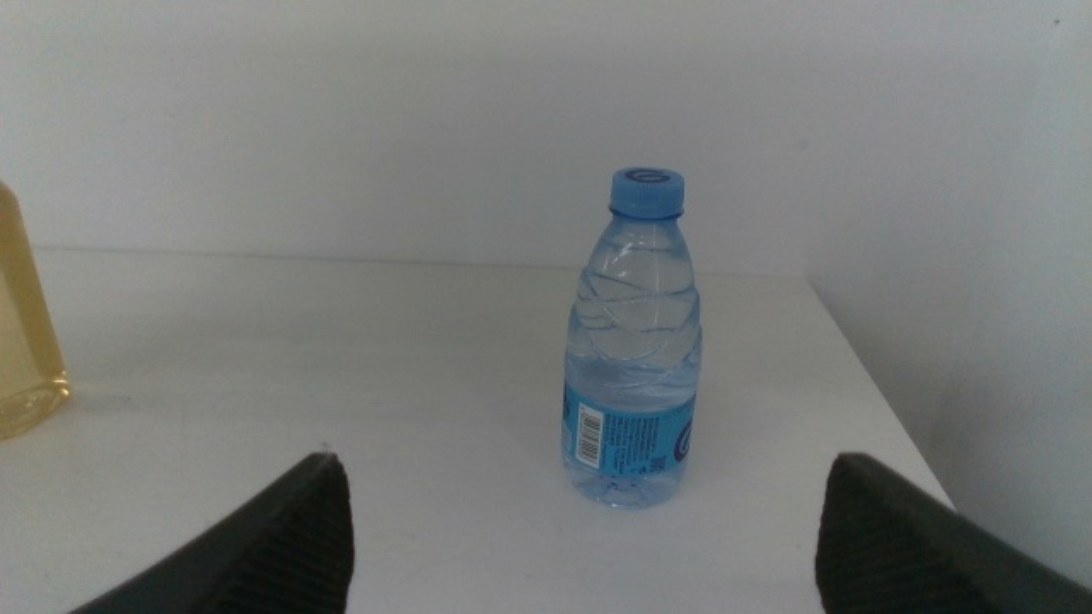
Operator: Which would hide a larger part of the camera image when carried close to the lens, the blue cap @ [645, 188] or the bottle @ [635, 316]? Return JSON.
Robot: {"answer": "the bottle"}
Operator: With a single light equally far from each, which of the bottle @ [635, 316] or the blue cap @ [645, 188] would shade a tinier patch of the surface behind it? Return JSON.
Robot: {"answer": "the blue cap"}
